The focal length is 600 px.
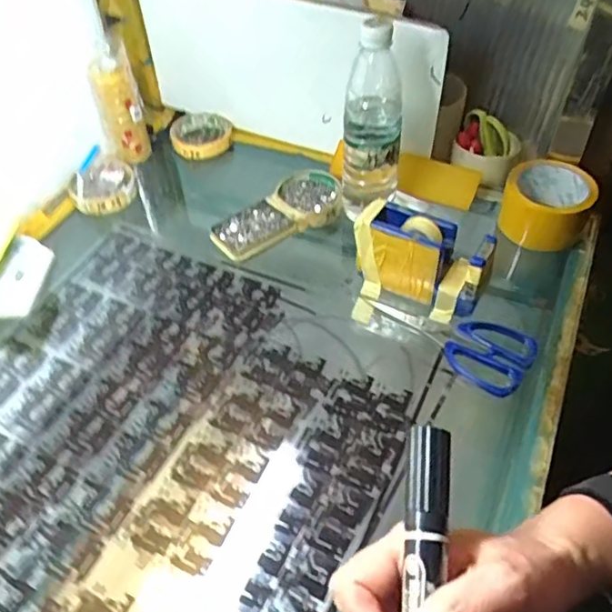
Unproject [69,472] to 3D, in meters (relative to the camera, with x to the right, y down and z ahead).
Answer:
(-0.205, 0.144, 0.527)

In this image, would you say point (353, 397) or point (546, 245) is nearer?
point (353, 397)

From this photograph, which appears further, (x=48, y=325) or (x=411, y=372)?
(x=411, y=372)

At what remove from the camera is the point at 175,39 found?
0.824 metres

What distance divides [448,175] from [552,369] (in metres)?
0.307

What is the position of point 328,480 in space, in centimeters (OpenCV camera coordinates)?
(1.9, 14.7, 51.3)

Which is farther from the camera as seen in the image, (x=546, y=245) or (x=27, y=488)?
(x=546, y=245)

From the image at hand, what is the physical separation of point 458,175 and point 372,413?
36.8 centimetres

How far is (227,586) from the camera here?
18.09 inches

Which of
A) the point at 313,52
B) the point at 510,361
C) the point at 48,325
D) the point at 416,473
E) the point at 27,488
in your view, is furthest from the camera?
the point at 313,52

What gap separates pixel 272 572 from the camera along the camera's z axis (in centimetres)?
46.4

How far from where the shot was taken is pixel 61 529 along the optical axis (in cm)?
49.2

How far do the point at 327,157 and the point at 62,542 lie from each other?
0.570 meters

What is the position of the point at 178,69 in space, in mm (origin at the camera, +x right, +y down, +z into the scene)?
(-183, -341, 860)

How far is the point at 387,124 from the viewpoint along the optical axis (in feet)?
2.196

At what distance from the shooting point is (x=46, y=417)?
0.565 m

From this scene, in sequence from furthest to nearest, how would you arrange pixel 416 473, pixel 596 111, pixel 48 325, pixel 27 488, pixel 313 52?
pixel 596 111 > pixel 313 52 > pixel 48 325 > pixel 27 488 > pixel 416 473

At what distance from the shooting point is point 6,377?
59.6 centimetres

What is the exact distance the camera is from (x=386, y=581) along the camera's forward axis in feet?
0.881

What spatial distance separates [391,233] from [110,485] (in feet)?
1.144

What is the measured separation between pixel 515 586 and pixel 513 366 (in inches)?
13.90

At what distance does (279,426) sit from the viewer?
1.803ft

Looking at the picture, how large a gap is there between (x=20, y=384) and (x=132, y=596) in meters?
0.246
